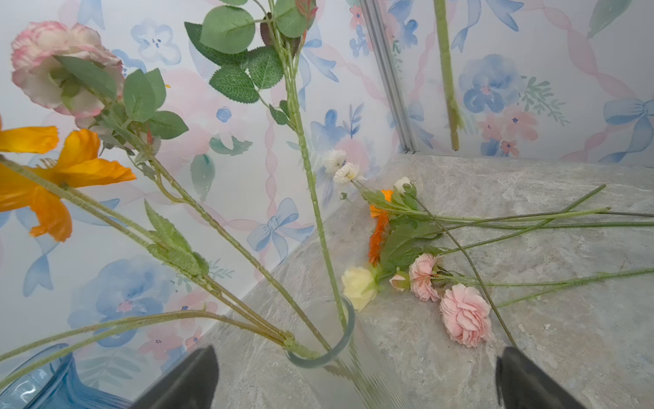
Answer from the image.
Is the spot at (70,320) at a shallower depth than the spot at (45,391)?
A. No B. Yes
A
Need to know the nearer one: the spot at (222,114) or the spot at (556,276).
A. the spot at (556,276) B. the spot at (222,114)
A
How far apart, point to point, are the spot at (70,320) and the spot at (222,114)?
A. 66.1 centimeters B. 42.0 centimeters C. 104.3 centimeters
B
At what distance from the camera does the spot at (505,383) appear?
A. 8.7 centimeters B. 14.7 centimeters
A
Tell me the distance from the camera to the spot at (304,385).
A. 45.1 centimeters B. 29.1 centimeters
A
